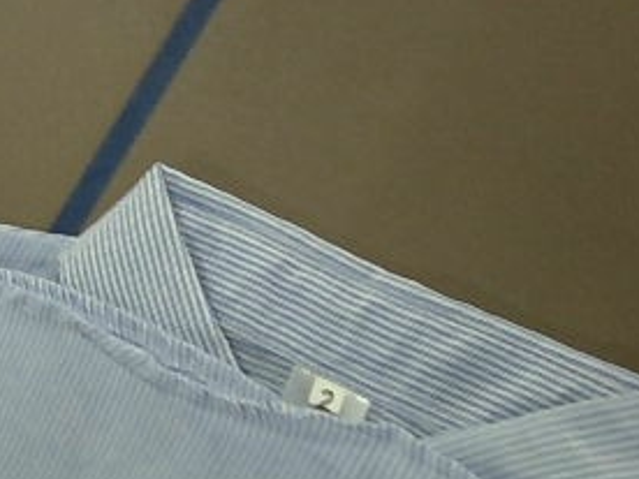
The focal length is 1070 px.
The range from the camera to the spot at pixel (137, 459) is 12 inches.
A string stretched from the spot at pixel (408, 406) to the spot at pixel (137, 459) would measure 3 inches.
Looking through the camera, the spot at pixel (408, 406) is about 12 inches away.
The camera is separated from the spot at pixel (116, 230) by 13 inches.
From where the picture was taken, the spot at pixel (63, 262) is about 13 inches away.
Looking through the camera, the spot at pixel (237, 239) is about 13 inches away.
